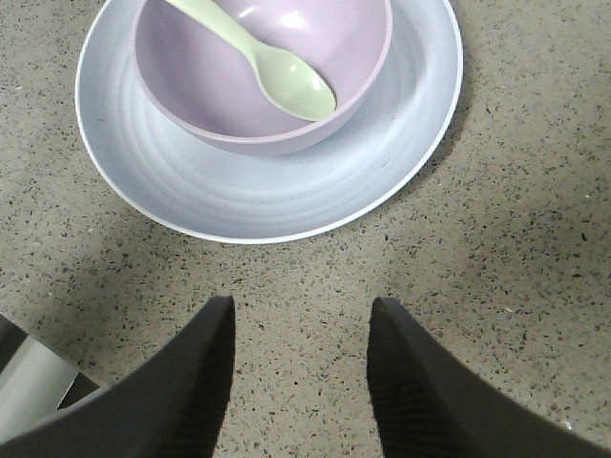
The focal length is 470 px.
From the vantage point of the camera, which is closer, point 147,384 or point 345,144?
point 147,384

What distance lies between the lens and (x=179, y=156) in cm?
27.6

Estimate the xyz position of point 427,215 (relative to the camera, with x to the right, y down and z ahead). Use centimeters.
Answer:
(6.6, 0.1, 25.6)

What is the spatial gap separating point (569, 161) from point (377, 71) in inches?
4.88

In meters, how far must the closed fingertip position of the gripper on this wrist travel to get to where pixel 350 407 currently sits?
0.13

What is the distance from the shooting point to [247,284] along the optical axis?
0.25m

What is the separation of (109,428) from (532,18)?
0.32 m

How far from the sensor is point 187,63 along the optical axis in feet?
0.88

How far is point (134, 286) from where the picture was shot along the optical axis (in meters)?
0.26

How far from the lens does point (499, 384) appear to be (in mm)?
223

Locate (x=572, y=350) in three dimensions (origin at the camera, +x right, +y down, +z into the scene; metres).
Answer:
(0.126, 0.065, 0.225)

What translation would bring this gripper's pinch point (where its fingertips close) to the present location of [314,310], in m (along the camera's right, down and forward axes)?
(0.004, 0.020, 0.124)

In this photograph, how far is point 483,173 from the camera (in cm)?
26.2

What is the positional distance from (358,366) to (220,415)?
14.0 cm

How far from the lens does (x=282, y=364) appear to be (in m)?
0.24

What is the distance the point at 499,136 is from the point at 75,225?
0.817 ft

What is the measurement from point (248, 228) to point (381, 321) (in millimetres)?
143

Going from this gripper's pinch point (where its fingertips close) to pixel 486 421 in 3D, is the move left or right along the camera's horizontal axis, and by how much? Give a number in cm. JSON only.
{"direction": "right", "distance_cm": 2.6}

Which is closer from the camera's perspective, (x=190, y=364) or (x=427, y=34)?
(x=190, y=364)

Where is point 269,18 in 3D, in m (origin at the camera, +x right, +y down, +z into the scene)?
(-0.023, -0.126, 0.305)

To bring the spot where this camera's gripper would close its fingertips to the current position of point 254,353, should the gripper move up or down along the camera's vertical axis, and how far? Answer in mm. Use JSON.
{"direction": "down", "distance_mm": 41}

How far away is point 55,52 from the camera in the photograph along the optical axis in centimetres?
32.6

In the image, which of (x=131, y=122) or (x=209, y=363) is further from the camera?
(x=131, y=122)

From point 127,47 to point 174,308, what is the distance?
0.544ft

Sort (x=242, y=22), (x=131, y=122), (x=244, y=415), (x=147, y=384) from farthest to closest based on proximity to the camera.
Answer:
(x=242, y=22), (x=131, y=122), (x=244, y=415), (x=147, y=384)

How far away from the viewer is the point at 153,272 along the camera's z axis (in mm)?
262

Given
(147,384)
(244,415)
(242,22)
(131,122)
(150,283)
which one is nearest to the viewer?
(147,384)
